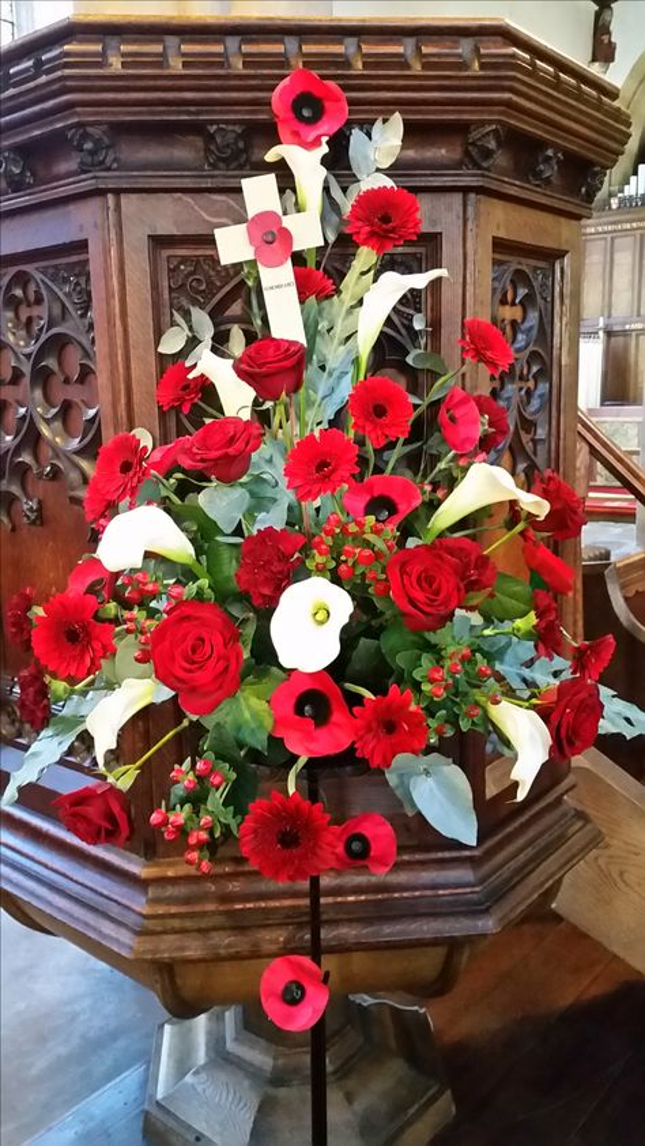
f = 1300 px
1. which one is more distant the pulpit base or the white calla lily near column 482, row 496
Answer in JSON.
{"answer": "pulpit base"}
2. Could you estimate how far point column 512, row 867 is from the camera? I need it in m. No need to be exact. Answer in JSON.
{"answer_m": 1.3}
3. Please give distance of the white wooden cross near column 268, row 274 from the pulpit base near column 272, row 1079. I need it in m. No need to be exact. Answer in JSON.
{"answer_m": 0.9}
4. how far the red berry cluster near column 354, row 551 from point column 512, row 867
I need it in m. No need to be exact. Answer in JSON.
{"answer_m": 0.5}
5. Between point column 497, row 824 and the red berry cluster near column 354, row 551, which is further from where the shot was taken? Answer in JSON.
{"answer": "point column 497, row 824"}
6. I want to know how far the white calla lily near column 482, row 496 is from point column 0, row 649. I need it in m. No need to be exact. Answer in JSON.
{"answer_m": 0.6}
